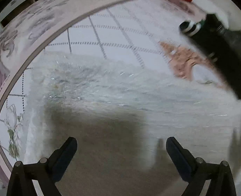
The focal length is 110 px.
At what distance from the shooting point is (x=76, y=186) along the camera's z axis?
0.368 ft

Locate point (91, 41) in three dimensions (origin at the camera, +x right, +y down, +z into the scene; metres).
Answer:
(-0.057, -0.111, 0.184)

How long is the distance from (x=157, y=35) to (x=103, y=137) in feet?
0.793

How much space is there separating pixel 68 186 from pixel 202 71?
0.363m

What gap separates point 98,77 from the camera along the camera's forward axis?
16.4cm

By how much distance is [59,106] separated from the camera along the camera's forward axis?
145 millimetres

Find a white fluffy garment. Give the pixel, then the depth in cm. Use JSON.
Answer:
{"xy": [120, 96], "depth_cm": 16.0}

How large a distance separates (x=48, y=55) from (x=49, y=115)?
4.77 inches

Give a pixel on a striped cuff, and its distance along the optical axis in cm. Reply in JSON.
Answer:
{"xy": [191, 28], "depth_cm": 19.7}

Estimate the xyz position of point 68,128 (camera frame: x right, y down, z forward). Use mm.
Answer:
(-77, 43, 138)

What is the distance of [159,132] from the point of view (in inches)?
5.94

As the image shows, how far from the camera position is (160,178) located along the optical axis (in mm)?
129

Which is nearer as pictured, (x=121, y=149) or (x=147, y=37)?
(x=121, y=149)

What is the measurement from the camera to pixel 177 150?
0.079 meters

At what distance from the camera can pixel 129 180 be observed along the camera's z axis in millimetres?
125

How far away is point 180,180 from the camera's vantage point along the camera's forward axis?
0.128m

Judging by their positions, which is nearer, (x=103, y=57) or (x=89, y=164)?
(x=89, y=164)

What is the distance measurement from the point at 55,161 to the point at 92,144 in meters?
0.079

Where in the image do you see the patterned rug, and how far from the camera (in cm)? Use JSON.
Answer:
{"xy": [117, 29], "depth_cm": 20.2}

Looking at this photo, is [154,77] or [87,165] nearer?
[87,165]
